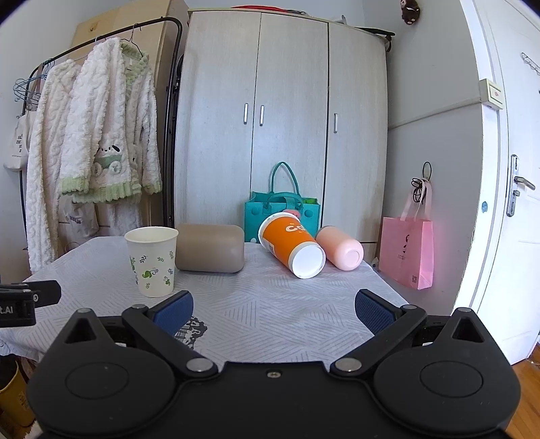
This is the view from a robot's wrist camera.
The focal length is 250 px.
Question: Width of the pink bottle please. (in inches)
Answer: 2.2in

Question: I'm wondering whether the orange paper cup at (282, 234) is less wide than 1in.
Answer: No

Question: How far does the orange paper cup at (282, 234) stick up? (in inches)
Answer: 2.9in

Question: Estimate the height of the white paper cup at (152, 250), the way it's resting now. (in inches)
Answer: 3.0in

